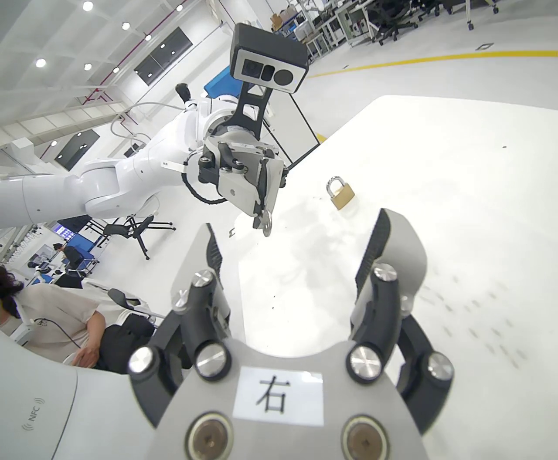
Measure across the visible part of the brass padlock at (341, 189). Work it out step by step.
Physical size ≈ 3.9 cm
Opposite edges: (331, 197), (349, 184)
Size in pixels = √((349 - 331)² + (197 - 184)²) = 22 px
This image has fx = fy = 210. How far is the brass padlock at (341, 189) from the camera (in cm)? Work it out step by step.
Distance from the camera = focal length × physical size / size in pixels = 210 × 3.9 / 22 = 37.2 cm
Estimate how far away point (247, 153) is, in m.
0.210
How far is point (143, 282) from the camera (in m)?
2.964
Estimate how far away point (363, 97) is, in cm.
243.6
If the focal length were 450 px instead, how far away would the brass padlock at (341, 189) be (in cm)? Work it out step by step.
Distance from the camera = focal length × physical size / size in pixels = 450 × 3.9 / 22 = 79.8 cm
